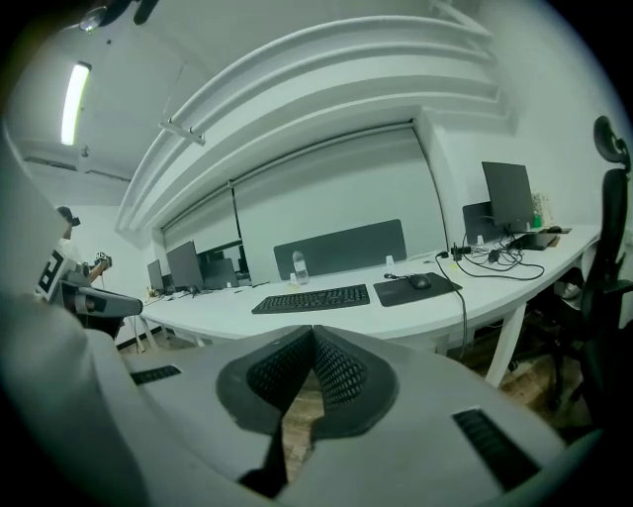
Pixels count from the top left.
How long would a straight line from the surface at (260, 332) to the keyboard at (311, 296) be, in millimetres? ~231 millimetres
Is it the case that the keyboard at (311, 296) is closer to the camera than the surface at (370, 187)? yes
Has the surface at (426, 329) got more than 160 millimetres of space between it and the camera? yes
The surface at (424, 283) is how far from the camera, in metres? ~0.419 metres
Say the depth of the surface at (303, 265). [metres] ~0.828 metres
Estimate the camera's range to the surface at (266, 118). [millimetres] ~891 millimetres
